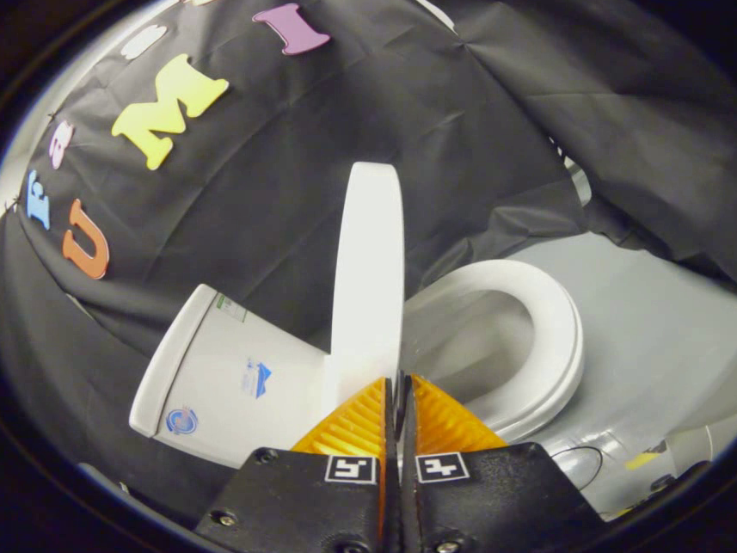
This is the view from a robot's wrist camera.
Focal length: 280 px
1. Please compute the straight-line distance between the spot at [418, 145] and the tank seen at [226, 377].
Just about 89.9 cm.
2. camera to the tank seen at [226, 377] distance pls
Roughly 39.0 cm.
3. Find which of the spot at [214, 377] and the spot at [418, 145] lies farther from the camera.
The spot at [418, 145], it's more distant.
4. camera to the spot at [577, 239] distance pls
Its depth is about 80.2 cm.
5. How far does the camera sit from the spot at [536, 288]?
The camera is 38.0 cm from the spot at [536, 288].
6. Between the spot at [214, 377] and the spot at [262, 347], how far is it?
Close to 15.2 cm.
